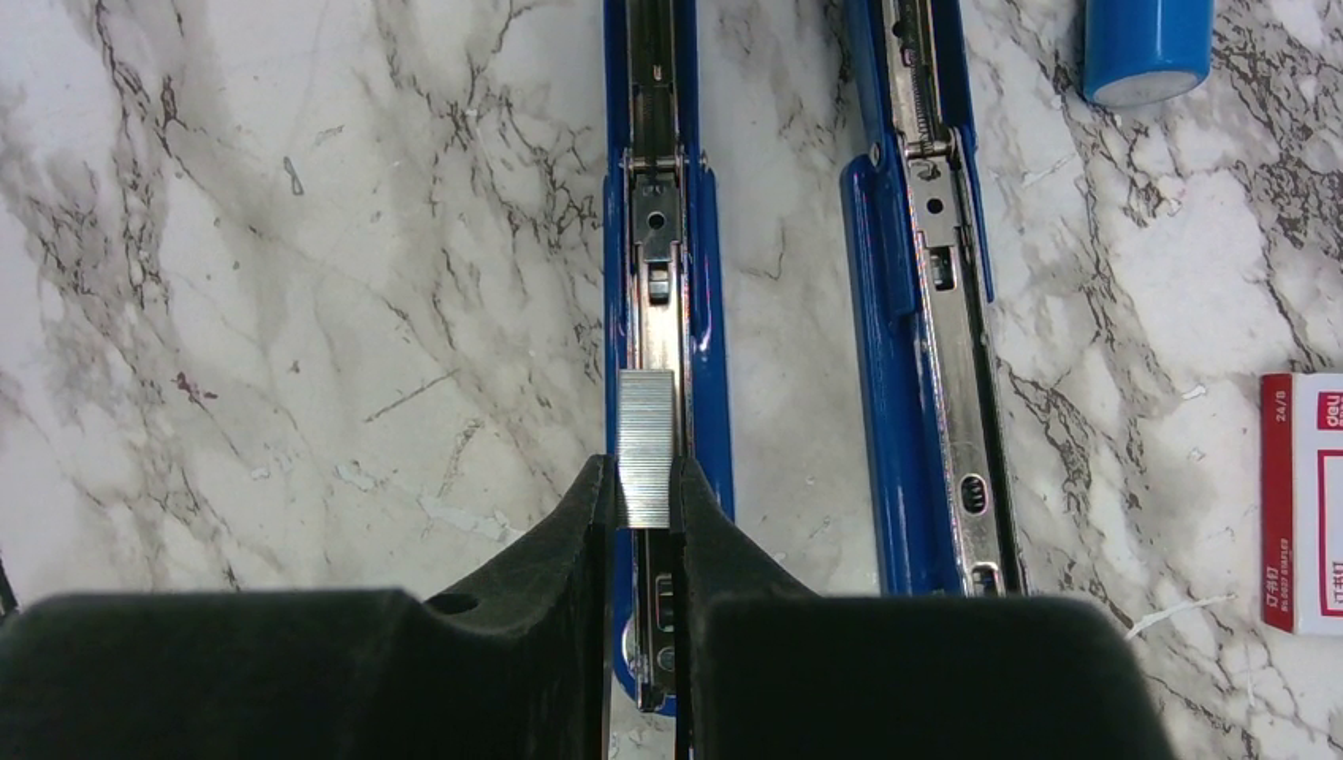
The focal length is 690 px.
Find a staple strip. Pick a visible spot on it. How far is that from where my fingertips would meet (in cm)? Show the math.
Where the fingertips would meet: at (651, 471), depth ≈ 14.9 cm
Staple strip: at (646, 448), depth ≈ 14.8 cm
Forward = object depth − fingertip depth = 14.8 − 14.9 = -0.1 cm
Right of the fingertips ≈ -0.1 cm
Down from the fingertips ≈ -0.5 cm
Distance = √(forward² + right² + down²) = √((-0.1)² + (-0.1)² + (-0.5)²) = 0.5 cm
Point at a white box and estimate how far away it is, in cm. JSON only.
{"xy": [1307, 507], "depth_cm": 17.6}
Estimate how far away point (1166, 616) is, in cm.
18.7
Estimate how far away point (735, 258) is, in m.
0.197
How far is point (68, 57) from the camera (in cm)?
21.1
